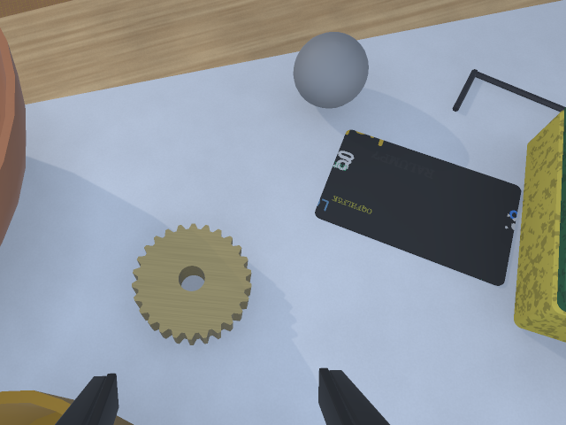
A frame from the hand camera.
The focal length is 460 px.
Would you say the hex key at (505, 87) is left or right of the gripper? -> Right
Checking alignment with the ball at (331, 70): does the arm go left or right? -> Right
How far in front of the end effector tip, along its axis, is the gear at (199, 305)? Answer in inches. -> 3.4 in
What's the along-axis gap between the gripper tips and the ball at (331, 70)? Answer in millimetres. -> 135 mm
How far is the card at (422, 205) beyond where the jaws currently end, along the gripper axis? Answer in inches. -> 4.9 in
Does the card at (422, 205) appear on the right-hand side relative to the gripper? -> Yes
